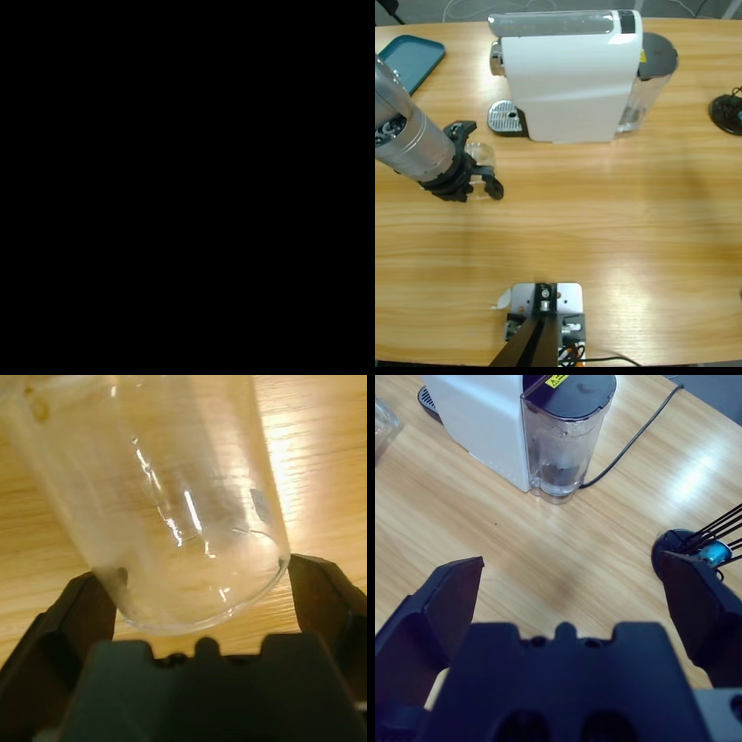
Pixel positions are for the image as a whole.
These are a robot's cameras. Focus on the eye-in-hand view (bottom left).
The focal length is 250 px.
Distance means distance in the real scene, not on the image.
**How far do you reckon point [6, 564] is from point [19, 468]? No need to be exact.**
2 inches.

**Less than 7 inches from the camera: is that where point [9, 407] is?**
Yes.

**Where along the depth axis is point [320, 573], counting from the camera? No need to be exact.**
4 inches.

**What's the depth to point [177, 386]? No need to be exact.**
4 inches.

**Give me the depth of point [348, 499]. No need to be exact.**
5 inches.

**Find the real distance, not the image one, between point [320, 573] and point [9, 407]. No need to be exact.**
5 inches.

